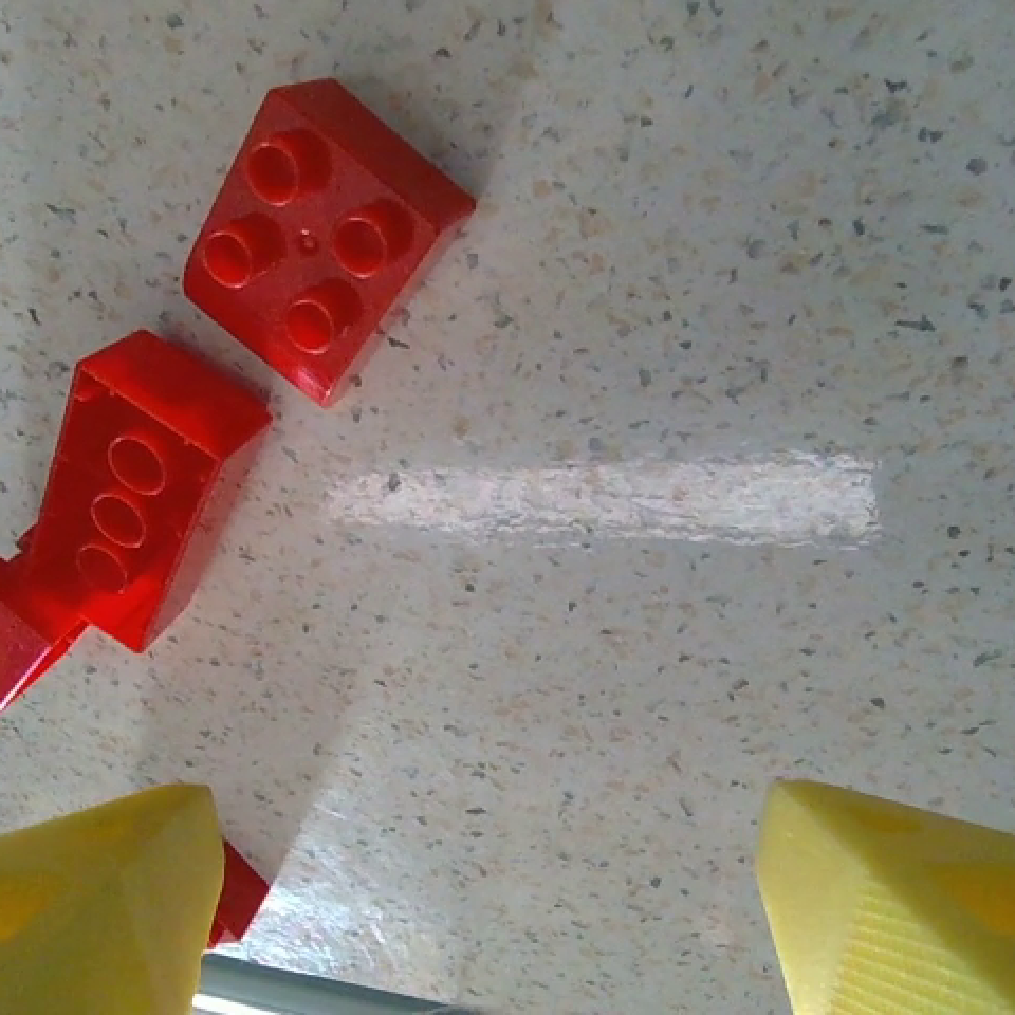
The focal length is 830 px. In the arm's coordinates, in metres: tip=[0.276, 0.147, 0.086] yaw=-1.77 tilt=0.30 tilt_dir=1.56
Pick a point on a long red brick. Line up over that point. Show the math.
Long red brick: pixel (113, 519)
Where the gripper would land: (603, 504)
Gap right in the image ≈ -0.097 m
Gap up in the image ≈ -0.005 m
Image right, in the arm's axes = (cos(yaw), sin(yaw)) = (cos(-1.77), sin(-1.77)) = (-0.198, -0.980)
Image up, in the arm's axes = (-sin(yaw), cos(yaw)) = (0.980, -0.198)
Move = gap right × image right + gap up × image up = -0.097 × (-0.198, -0.980) + (-0.005) × (0.980, -0.198) = (0.014, 0.096) m
New position = tip + move = (0.276, 0.147) + (0.014, 0.096) = (0.290, 0.243) m
Length of the move = √(0.014² + 0.096²) = 0.097 m
Lined up to begin with (within 0.02 m)? 0.097 ≥ 0.02, so no
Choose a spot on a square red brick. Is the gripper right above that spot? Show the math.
Square red brick: pixel (324, 237)
Where the gripper would land: (603, 504)
Gap right in the image ≈ -0.042 m
Gap up in the image ≈ 0.052 m
Image right, in the arm's axes = (cos(yaw), sin(yaw)) = (cos(-1.77), sin(-1.77)) = (-0.198, -0.980)
Image up, in the arm's axes = (-sin(yaw), cos(yaw)) = (0.980, -0.198)
Move = gap right × image right + gap up × image up = -0.042 × (-0.198, -0.980) + 0.052 × (0.980, -0.198) = (0.059, 0.031) m
New position = tip + move = (0.276, 0.147) + (0.059, 0.031) = (0.335, 0.178) m
Length of the move = √(0.059² + 0.031²) = 0.067 m
Lined up (within 0.02 m)? 0.067 ≥ 0.02, so no
